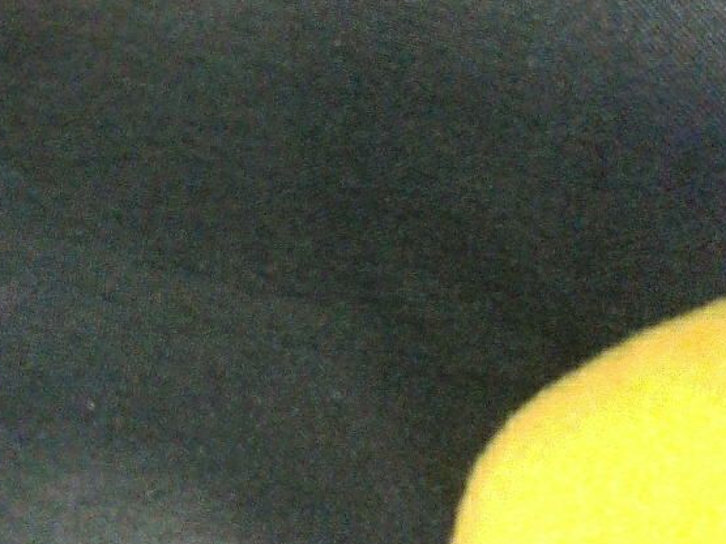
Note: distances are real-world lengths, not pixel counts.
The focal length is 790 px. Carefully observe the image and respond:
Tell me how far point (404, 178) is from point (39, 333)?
4.8 cm

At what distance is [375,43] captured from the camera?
95mm

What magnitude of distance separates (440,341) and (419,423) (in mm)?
10

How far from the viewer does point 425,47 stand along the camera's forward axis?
0.312 ft

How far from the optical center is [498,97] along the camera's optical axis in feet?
0.312

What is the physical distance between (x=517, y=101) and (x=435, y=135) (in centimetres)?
1.1

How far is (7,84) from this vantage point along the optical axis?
96 mm

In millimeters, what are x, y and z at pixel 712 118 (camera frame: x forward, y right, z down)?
(95, 41, -18)

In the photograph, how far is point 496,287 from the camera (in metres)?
0.095

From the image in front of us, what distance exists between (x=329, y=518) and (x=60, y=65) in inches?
2.48

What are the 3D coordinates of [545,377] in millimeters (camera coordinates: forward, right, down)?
(95, 22, 13)

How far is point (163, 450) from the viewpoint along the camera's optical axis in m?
0.096

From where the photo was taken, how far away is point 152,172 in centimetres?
9.6

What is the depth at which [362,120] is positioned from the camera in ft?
0.312

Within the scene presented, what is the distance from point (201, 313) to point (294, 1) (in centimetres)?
3.9

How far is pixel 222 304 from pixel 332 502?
0.089ft

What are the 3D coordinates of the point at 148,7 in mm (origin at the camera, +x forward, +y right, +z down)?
(96, -26, -32)

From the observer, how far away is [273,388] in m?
0.095
